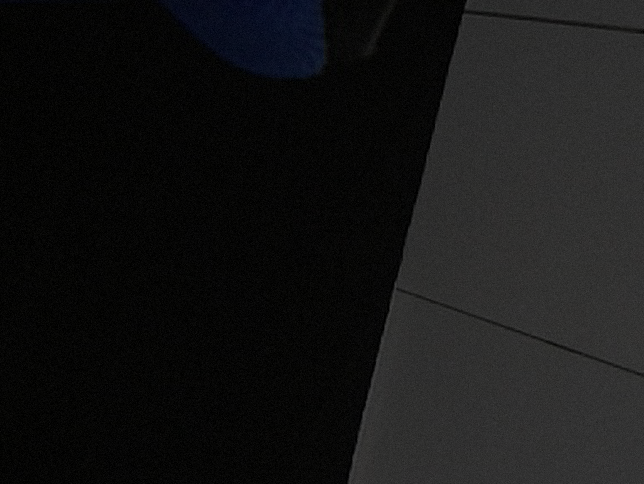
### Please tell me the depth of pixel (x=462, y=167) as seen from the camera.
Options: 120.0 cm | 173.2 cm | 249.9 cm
120.0 cm

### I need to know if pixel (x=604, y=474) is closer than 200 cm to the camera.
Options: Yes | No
Yes

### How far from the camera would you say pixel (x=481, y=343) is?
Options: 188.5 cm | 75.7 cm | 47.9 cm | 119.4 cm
119.4 cm

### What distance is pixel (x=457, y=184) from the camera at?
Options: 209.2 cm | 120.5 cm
120.5 cm

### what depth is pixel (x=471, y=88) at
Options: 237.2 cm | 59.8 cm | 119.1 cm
119.1 cm

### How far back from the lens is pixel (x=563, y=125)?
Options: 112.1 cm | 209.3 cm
112.1 cm

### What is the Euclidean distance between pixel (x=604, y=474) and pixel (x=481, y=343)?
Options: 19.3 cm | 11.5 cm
19.3 cm

